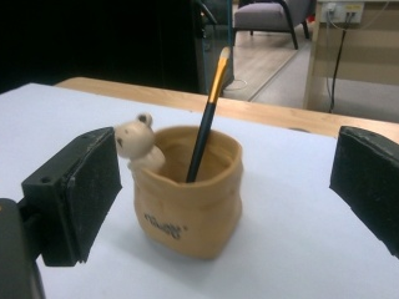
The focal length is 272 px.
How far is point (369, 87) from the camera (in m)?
2.090
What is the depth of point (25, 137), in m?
0.381
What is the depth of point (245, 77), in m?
2.414
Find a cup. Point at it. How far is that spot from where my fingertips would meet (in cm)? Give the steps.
Where the fingertips would meet: at (228, 170), depth ≈ 11.2 cm
Cup: at (188, 187), depth ≈ 16.0 cm
Ahead = object depth − fingertip depth = 16.0 − 11.2 = 4.8 cm
Right of the fingertips ≈ -1.9 cm
Down from the fingertips ≈ 1.4 cm
Straight-line distance = √(ahead² + right² + down²) = √(4.8² + (-1.9)² + 1.4²) = 5.3 cm
